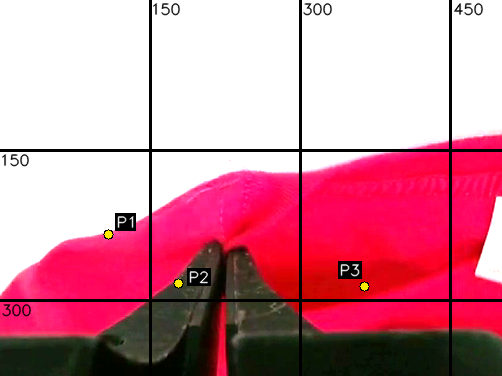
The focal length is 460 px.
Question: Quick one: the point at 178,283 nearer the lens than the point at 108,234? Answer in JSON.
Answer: {"estimate": true}

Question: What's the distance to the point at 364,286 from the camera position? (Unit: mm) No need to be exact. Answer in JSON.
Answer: {"estimate_mm": 180}

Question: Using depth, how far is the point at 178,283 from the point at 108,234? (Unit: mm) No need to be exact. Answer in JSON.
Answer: {"estimate_mm": 94}

